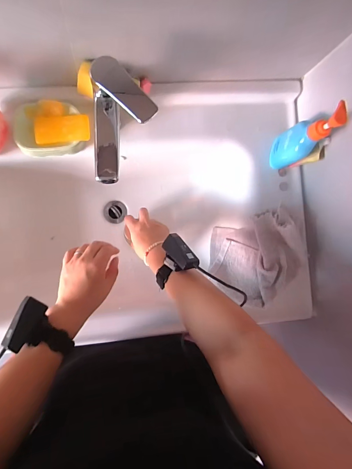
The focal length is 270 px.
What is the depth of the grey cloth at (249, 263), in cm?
61.5
